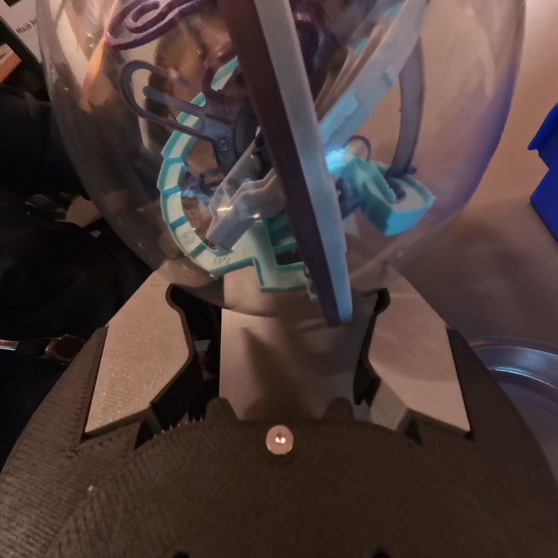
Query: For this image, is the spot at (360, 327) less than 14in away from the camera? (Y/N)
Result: Y
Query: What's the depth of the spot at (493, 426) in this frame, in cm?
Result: ~5.6cm
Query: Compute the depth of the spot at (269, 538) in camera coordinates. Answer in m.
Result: ~0.038m
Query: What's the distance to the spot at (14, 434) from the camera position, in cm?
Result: ~19.0cm
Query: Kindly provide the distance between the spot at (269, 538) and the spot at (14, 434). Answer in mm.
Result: ~274mm
